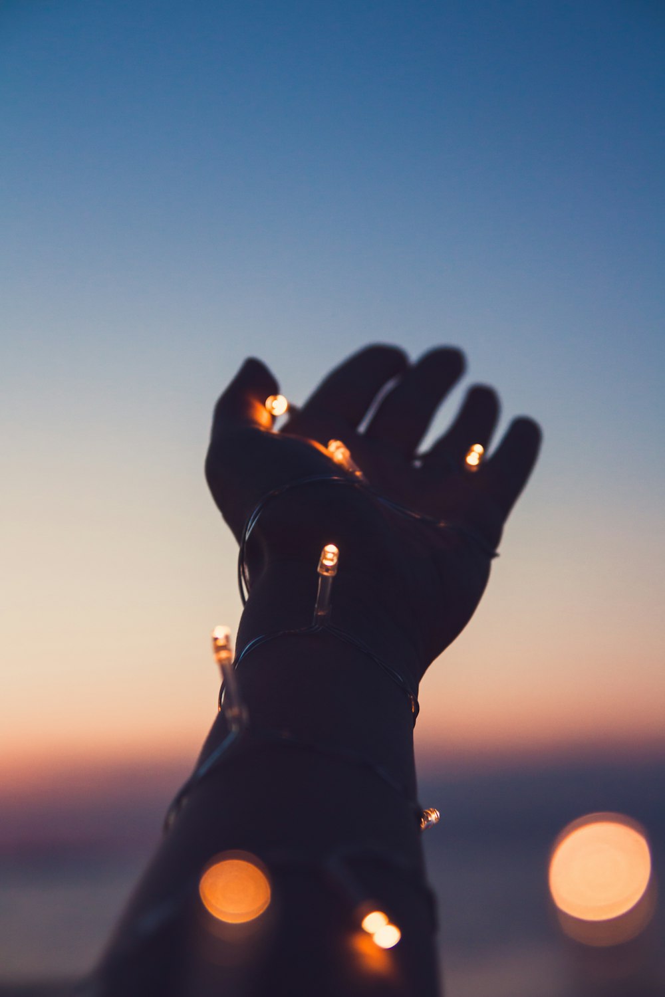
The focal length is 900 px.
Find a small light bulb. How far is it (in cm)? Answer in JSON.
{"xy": [229, 680], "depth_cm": 20.9}
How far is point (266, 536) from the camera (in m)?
0.30
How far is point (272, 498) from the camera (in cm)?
30.8
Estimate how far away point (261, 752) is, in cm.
21.6
